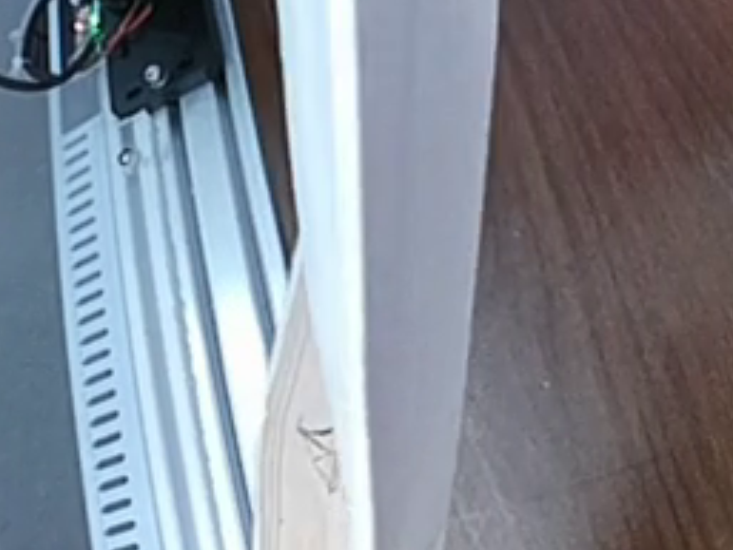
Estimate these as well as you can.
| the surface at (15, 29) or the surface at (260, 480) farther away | surface at (15, 29) |
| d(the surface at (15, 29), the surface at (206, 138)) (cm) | 21 |
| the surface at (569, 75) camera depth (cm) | 40 |
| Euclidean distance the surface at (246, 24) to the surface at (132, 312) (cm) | 16 |
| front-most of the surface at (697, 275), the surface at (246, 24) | surface at (697, 275) |
